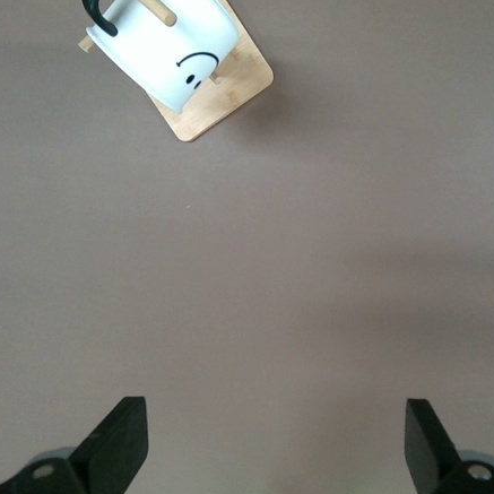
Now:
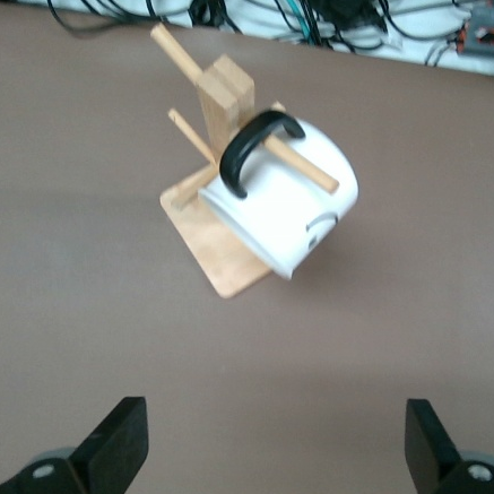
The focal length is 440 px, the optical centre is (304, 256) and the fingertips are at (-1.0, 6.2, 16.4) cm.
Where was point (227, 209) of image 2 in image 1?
[103, 48]
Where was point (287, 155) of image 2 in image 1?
out of view
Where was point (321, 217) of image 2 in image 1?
[193, 54]
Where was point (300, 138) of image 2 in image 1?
out of view
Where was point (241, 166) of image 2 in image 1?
[99, 1]
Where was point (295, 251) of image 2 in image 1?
[173, 89]
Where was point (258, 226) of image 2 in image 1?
[135, 65]
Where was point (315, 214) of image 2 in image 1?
[186, 50]
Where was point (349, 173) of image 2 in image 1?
[215, 5]
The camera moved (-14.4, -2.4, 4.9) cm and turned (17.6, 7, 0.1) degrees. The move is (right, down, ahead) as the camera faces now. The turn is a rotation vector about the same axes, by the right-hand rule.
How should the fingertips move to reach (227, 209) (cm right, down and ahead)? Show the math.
In image 1: (103, 48)
Lens distortion: small
With the camera's turn undone = (103, 48) rotated by (-17.6, -7, -0.1) degrees = (56, 189)
Shift in x = 56 - 227 = -171 px
Pixels from centre = 56 - 304 = -248 px
Depth = (focal length · move right - pixels from centre · move ahead) / shift = (440 · (-14.4) - (-248) · 4.9) / (-171) = (-6336 - (-1215.2)) / (-171) = -5120.8 / (-171) = 29.9 cm
Right of the camera = (x - centre x) · depth / focal length = (227 - 304) · 29.9 / 440 = -5.2 cm
Down from the camera = (y - centre y) · depth / focal length = (209 - 256) · 29.9 / 440 = -3.2 cm
Offset = (right, down, depth) - fingertips = (-5.2, -3.2, 29.9) - (-1.0, 6.2, 16.4) = (-4.2, -9.4, 13.5) cm
Between the fingers? no
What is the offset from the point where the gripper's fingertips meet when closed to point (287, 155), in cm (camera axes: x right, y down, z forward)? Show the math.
In image 1: out of view, so can't triangulate
Depth ≈ 26.7 cm
Right of the camera = (x - centre x) · depth / focal length = (287 - 304) · 26.7 / 440 = -1.0 cm
Down from the camera = (y - centre y) · depth / focal length = (155 - 256) · 26.7 / 440 = -6.1 cm
Offset = (right, down, depth) - fingertips = (-1.0, -6.1, 26.7) - (-1.0, 6.2, 16.4) = (0.0, -12.3, 10.3) cm
Between the fingers? no
